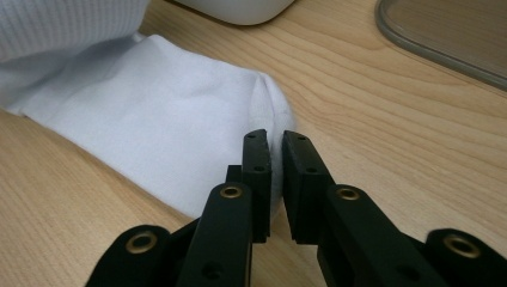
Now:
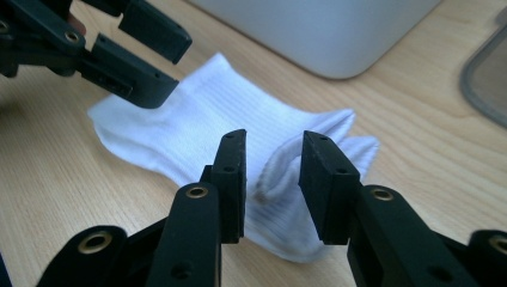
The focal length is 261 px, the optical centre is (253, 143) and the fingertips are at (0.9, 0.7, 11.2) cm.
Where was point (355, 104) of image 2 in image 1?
[270, 48]
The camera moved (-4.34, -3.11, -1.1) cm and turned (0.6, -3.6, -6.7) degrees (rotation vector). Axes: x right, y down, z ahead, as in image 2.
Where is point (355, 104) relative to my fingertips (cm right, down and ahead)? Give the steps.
Match in image 1: (270, 48)
Lens distortion: small
With the camera's turn undone = (270, 48) rotated by (-0.6, 3.6, 6.7) degrees = (297, 54)
Shift in x = 297 - 355 = -58 px
Pixels from centre = 297 - 253 = 44 px
Depth = (focal length * move right - pixels from centre * move ahead) / shift = (261 * (-4.34) - 44 * (-1.1)) / (-58) = (-1132.74 - (-48.4)) / (-58) = -1084.34 / (-58) = 18.7 cm
Right of the camera = (x - centre x) * depth / focal length = (355 - 253) * 18.7 / 261 = 7.3 cm
Down from the camera = (y - centre y) * depth / focal length = (104 - 143) * 18.7 / 261 = -2.8 cm
From the fingertips = (right, down, depth) - fingertips = (7.3, -2.8, 18.7) - (0.9, 0.7, 11.2) = (6.4, -3.5, 7.5) cm
Between the fingers? no
